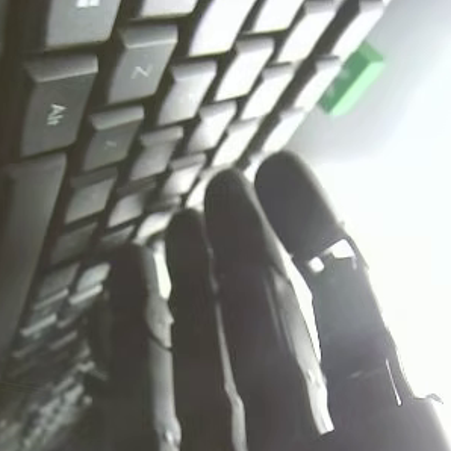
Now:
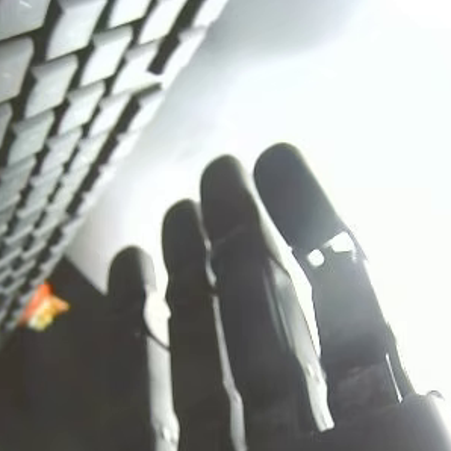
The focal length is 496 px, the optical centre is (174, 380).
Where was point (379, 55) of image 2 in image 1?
[447, 172]
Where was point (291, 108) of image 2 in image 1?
[361, 218]
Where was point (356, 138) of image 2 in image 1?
[426, 246]
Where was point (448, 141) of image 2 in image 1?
out of view
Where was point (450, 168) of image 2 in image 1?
out of view
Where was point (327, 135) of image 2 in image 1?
[397, 243]
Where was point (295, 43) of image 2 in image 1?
[366, 162]
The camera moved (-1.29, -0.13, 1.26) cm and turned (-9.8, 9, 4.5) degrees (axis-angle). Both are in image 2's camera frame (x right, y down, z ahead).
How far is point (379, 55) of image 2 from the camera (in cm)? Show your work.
In image 1: (447, 172)
Lens distortion: small
Without the rotation = (447, 172) rotated by (9.8, -9, -4.5) degrees = (352, 64)
Parallax in x = 352 - 379 = -27 px
Pixels from centre = 352 - 174 = 178 px
Depth = (focal length * move right - pixels from centre * move ahead) / parallax = (496 * (-1.29) - 178 * 1.26) / (-27) = (-639.84 - 224.28) / (-27) = -864.12 / (-27) = 32.0 cm
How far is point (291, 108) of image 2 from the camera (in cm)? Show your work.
In image 1: (361, 218)
Lens distortion: small
Without the rotation = (361, 218) rotated by (9.8, -9, -4.5) degrees = (270, 115)
Parallax in x = 270 - 291 = -21 px
Pixels from centre = 270 - 174 = 96 px
Depth = (focal length * move right - pixels from centre * move ahead) / parallax = (496 * (-1.29) - 96 * 1.26) / (-21) = (-639.84 - 120.96) / (-21) = -760.8 / (-21) = 36.2 cm
